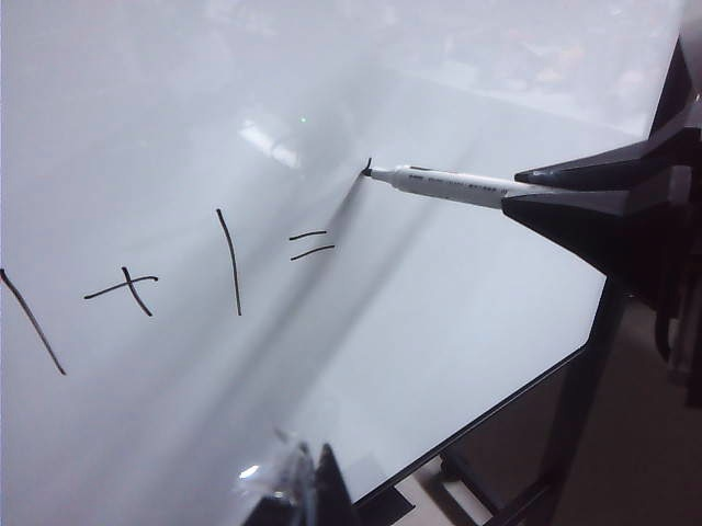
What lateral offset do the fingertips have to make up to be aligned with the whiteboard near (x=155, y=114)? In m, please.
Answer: 0.082 metres left
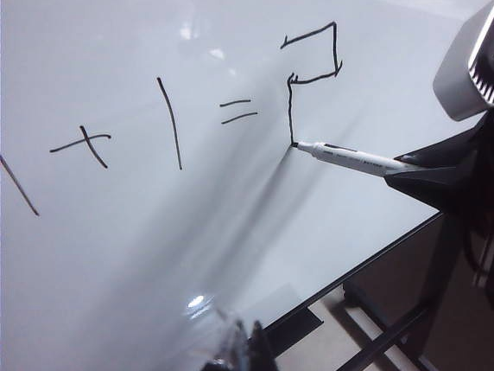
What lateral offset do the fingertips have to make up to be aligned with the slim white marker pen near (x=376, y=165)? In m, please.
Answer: 0.078 metres right
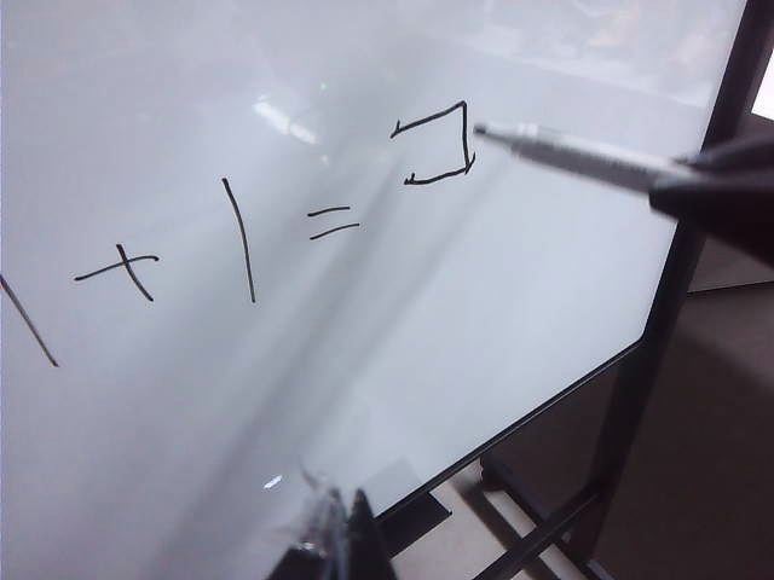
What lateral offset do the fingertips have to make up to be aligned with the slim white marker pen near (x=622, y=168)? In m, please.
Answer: 0.103 metres right
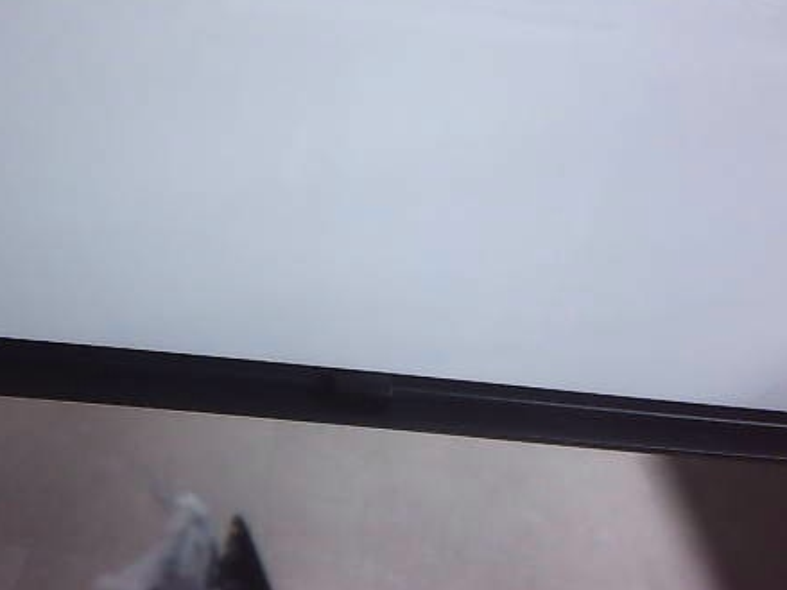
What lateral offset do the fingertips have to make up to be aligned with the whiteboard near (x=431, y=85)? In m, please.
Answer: 0.067 metres right
